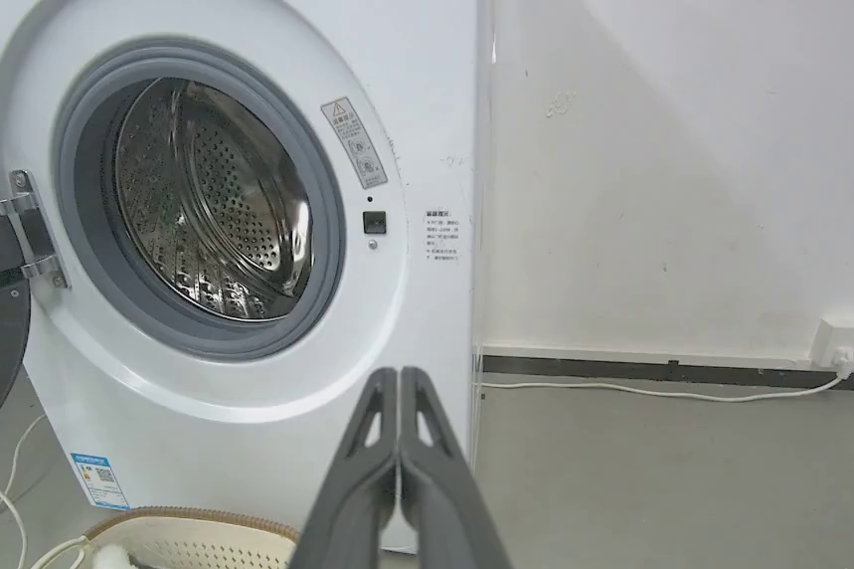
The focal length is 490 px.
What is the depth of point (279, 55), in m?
0.420
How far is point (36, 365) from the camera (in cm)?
65.5
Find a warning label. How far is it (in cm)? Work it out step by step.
Location: (338, 110)
Opposite edges: (334, 102), (377, 184)
Size in pixels = √((377 − 334)² + (184 − 102)²) = 93 px
Real size ≈ 8.0 cm
Depth = focal length × real size / size in pixels = 490 × 8.0 / 93 = 42.2 cm
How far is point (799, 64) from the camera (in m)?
0.729
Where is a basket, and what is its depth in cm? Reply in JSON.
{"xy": [228, 548], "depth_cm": 60.5}
